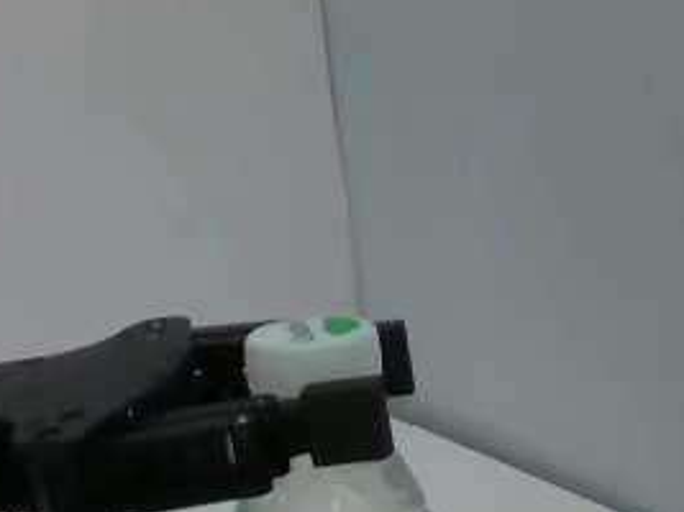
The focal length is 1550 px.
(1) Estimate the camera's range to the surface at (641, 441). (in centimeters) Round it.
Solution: 69 centimeters
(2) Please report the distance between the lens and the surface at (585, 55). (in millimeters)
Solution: 663 millimeters
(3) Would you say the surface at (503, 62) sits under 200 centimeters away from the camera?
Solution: yes
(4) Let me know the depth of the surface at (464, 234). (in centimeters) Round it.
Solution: 79 centimeters
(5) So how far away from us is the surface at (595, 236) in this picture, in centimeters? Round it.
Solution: 68 centimeters
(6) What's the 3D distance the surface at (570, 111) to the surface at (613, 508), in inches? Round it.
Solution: 7 inches
